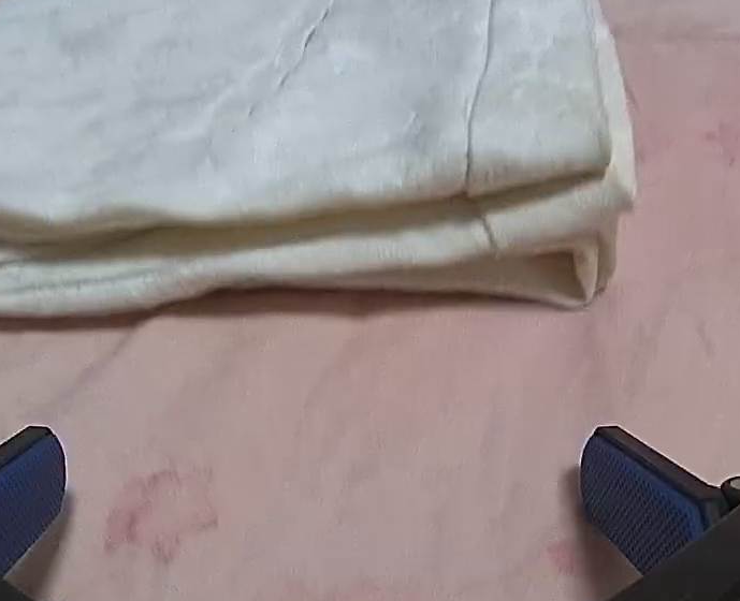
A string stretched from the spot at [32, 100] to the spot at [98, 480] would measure 14.9 cm.
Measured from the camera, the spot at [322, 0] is 27.7 cm away.
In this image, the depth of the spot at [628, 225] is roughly 21.8 cm.
